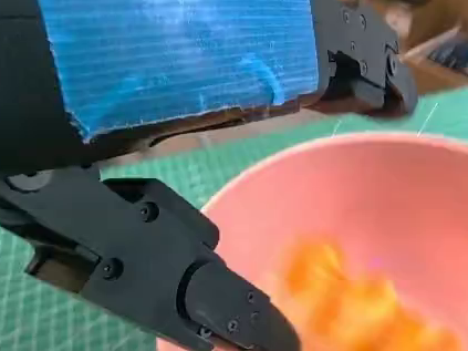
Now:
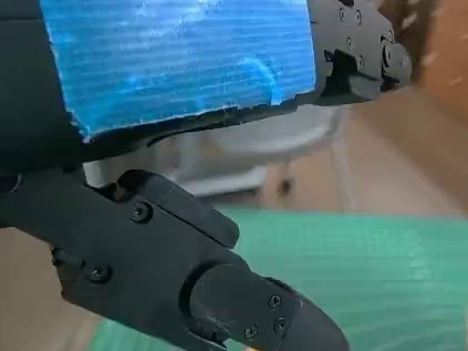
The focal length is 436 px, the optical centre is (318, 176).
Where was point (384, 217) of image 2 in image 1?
[170, 154]
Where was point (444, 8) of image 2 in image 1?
out of view
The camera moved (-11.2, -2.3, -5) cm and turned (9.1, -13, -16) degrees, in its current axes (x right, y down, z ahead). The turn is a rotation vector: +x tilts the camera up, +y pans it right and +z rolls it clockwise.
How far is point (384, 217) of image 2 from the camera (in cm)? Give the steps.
In image 1: (170, 154)
Lens distortion: small
With the camera's turn undone = (170, 154) rotated by (-9.1, 13, 16) degrees = (275, 197)
Parallax in x = 275 - 384 = -109 px
Pixels from centre = 275 - 318 = -43 px
Depth = (focal length · move right - pixels from centre · move ahead) / parallax = (436 · (-11.2) - (-43) · (-5)) / (-109) = (-4883.2 - 215) / (-109) = -5098.2 / (-109) = 46.8 cm
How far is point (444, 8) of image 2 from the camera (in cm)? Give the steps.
In image 1: out of view, so can't triangulate
Depth by eye ≈ 210.0 cm
